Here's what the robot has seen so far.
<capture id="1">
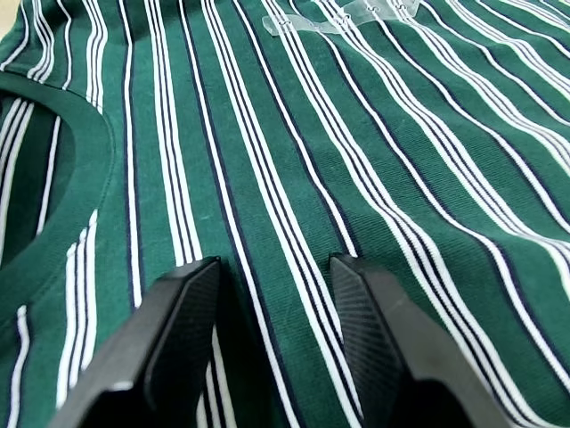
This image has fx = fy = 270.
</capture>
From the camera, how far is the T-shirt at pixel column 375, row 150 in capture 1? 12.7 centimeters
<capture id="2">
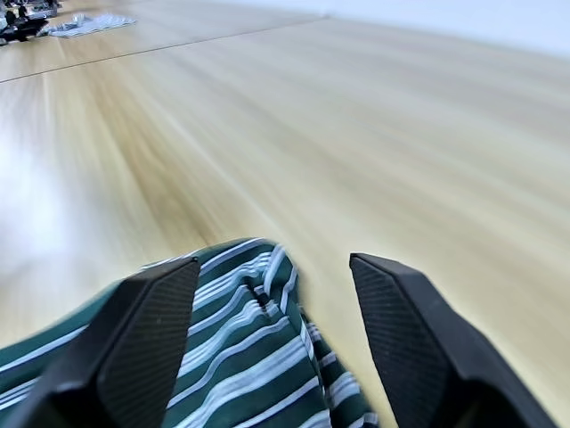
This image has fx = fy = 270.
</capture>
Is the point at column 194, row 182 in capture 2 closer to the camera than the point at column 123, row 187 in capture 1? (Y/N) N
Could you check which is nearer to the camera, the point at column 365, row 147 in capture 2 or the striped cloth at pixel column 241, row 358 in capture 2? the striped cloth at pixel column 241, row 358 in capture 2
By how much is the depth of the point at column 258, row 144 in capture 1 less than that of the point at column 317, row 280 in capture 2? 5.9 centimeters
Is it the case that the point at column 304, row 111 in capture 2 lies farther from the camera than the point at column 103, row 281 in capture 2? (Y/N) Y
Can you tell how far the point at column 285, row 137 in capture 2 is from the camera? 32.4 centimeters
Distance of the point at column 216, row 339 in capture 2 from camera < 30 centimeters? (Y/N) Y
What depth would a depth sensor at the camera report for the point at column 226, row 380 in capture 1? 8.5 centimeters
